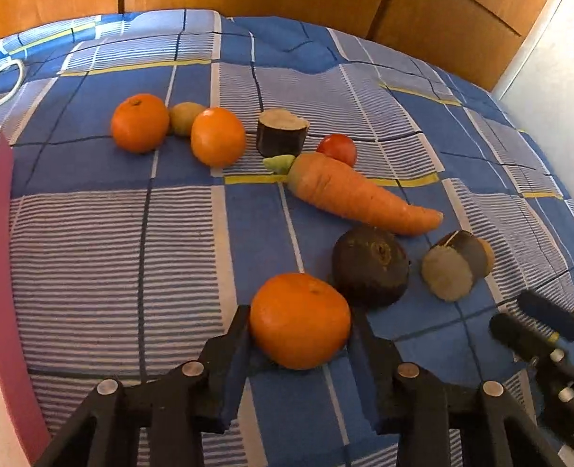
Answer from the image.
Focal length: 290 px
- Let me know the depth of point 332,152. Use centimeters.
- 17.5 cm
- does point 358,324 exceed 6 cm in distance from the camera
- Yes
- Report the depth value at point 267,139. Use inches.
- 7.1 in
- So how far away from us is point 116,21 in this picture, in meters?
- 0.264 m
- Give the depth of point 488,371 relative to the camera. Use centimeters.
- 12.9 cm
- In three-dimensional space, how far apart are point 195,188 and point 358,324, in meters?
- 0.117 m
